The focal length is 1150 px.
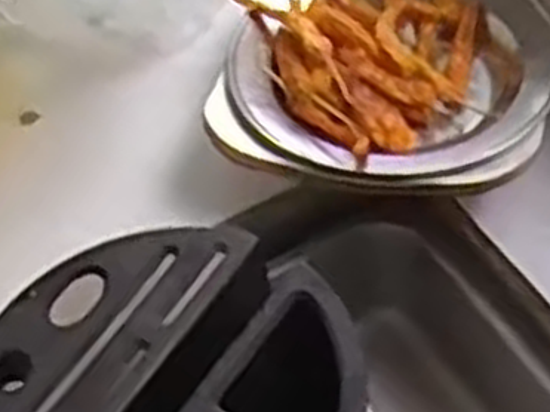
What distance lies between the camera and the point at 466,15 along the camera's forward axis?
2.257 feet

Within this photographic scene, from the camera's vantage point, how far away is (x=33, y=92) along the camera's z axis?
719mm

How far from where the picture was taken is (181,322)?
1.696 feet

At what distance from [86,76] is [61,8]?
0.146ft

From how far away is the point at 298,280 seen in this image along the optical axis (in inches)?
20.69

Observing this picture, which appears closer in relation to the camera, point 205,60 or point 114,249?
point 114,249

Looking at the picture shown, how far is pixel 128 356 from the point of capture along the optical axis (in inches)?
20.20

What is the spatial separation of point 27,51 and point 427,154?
0.887 feet

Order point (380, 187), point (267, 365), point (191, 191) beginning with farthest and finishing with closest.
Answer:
point (191, 191)
point (380, 187)
point (267, 365)

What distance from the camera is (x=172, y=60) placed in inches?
29.14

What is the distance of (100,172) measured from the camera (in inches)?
27.18

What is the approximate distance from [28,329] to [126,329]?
0.042m

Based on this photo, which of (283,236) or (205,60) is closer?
(283,236)

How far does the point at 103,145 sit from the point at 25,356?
217mm

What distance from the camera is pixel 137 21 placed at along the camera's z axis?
2.366ft

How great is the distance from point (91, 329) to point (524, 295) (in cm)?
23.3

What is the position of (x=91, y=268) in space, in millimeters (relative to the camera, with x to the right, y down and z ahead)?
(-84, 29, 534)

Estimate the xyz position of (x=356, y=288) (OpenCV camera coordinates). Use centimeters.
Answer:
(5.2, 5.2, 72.6)

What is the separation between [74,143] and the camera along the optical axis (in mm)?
703

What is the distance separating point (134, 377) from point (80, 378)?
0.077 feet

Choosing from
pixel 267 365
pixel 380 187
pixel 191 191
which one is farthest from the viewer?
pixel 191 191

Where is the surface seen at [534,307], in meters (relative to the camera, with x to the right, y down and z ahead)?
(0.138, 0.054, 0.608)
